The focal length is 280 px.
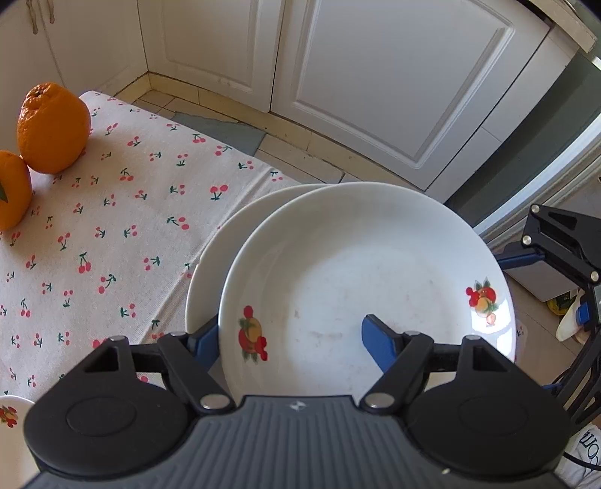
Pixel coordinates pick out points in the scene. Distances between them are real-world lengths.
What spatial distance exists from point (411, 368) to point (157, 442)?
0.233ft

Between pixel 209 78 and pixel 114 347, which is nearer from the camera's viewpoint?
pixel 114 347

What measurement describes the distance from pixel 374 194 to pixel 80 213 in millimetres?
236

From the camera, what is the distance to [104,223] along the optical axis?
18.7 cm

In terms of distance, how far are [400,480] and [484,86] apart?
73.6cm

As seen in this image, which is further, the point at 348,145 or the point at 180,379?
the point at 348,145

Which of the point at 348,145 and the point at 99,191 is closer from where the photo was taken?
the point at 99,191

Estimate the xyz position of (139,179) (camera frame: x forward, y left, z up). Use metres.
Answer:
(0.208, 0.136, 0.063)

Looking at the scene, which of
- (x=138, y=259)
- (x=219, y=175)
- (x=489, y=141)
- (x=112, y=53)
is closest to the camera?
(x=138, y=259)

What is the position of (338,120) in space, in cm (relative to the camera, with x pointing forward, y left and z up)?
(78.5, -12.5, 40.6)

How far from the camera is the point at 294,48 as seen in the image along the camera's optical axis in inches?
24.50

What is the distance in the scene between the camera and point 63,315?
0.499 feet

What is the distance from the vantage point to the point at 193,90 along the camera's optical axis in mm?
922

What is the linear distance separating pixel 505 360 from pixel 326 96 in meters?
0.82

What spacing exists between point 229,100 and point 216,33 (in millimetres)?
279

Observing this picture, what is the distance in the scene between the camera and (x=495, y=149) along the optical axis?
0.60 metres

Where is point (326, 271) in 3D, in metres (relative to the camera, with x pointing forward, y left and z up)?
(0.167, -0.017, -0.011)

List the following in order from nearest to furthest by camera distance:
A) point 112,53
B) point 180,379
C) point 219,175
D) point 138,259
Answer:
point 180,379 → point 138,259 → point 219,175 → point 112,53

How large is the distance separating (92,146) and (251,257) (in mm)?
228

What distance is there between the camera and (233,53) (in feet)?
2.31

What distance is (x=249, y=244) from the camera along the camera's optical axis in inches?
5.65

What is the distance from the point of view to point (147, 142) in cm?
22.4

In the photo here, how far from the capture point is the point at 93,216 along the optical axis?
0.19 m
